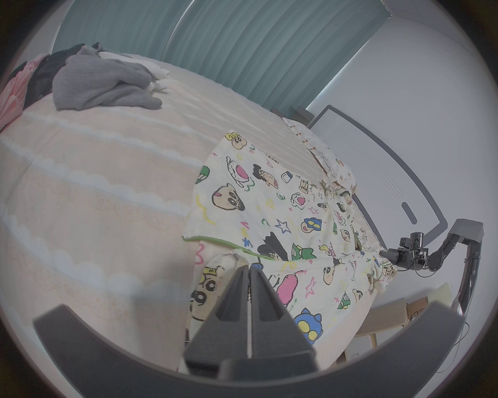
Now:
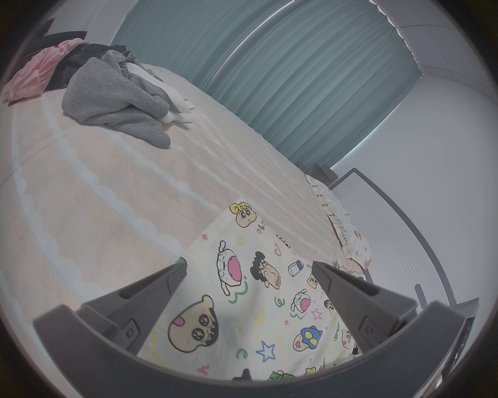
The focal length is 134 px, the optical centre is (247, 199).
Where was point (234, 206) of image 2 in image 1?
[228, 135]
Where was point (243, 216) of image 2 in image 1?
[237, 141]
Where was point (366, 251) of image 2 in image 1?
[350, 176]
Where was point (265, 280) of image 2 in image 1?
[266, 180]
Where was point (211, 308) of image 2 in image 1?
[234, 191]
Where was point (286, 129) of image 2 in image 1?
[254, 77]
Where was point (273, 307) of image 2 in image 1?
[277, 199]
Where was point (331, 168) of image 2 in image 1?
[306, 108]
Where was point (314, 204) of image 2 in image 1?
[295, 141]
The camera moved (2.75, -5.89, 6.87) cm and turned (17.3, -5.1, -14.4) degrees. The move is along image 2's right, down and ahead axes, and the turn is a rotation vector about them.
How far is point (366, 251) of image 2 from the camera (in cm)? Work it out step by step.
Match in image 1: (350, 176)
Lens distortion: too large to triangulate
Estimated depth ≈ 59.8 cm
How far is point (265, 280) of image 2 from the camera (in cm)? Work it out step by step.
Match in image 1: (266, 180)
Lens distortion: too large to triangulate
Estimated depth ≈ 16.2 cm
